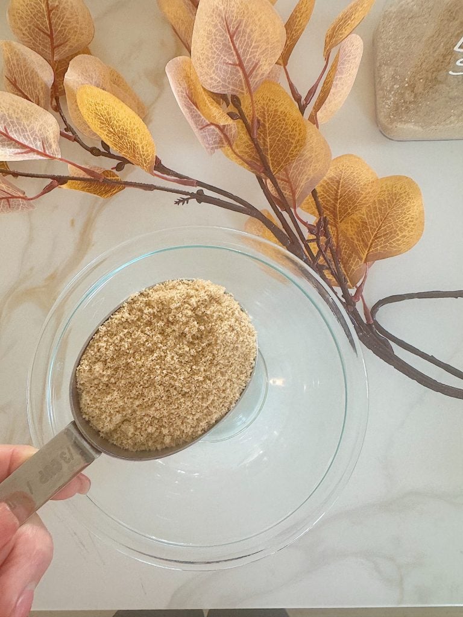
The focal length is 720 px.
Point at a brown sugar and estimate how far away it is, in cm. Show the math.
Location: (166, 364)
Endpoints: (94, 426), (239, 305)
Size in pixels = √((239 - 94)² + (426 - 305)²) = 189 px
True size ≈ 8.5 cm
Depth = focal length × true size / size in pixels = 720 × 8.5 / 189 = 32.4 cm
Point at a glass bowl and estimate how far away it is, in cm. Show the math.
Location: (252, 439)
Endpoints: (201, 227), (235, 565)
Size in pixels = √((235 - 201)² + (565 - 227)²) = 340 px
True size ≈ 17.3 cm
Depth = focal length × true size / size in pixels = 720 × 17.3 / 340 = 36.6 cm
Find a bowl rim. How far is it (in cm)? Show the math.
Location: (269, 262)
Endpoints: (195, 225), (237, 563)
Size in pixels = √((237 - 195)² + (563 - 225)²) = 341 px
True size ≈ 16.6 cm
Depth = focal length × true size / size in pixels = 720 × 16.6 / 341 = 35.0 cm
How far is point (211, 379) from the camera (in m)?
0.324
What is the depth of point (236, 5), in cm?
29.1
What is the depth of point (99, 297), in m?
0.373
